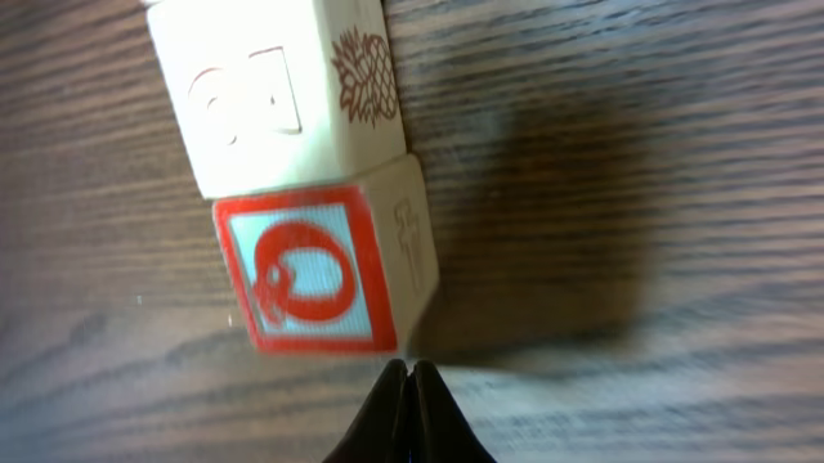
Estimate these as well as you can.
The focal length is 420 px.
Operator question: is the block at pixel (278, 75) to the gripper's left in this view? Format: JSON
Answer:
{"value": true}
